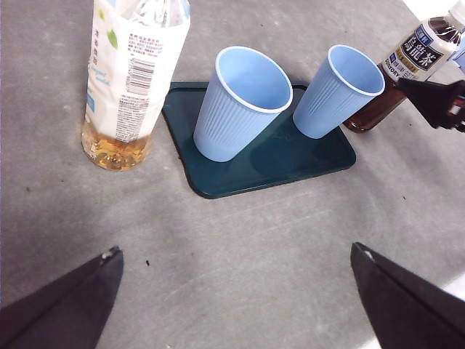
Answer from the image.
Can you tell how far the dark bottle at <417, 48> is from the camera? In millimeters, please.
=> 406
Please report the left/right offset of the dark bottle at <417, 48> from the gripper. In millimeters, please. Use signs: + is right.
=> +219
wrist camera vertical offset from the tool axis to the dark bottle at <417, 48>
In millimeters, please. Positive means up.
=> +74
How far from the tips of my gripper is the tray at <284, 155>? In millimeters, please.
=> 326
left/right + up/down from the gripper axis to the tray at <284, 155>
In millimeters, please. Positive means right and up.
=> [+61, -59]
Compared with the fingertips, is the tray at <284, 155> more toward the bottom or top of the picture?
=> top
